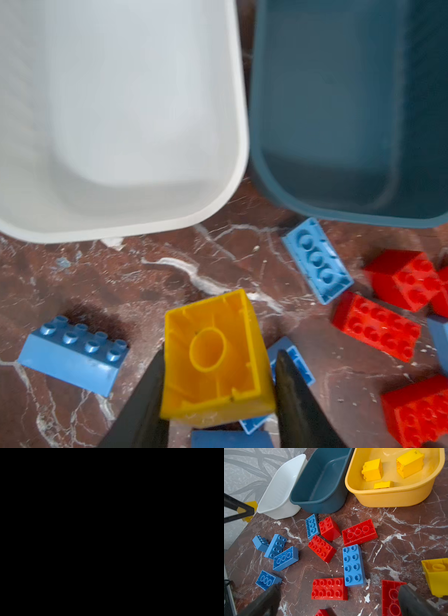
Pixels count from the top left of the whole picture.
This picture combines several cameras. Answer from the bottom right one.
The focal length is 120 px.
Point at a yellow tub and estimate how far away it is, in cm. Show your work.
Location: (392, 498)
Opposite edges: (351, 460), (444, 460)
Size in pixels = 444 - 351 = 93 px
Physical size ≈ 16.9 cm
Distance from the camera = focal length * physical size / size in pixels = 120 * 16.9 / 93 = 21.8 cm
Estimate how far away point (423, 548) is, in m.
0.189
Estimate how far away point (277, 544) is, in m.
0.336
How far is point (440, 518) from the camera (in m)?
0.198
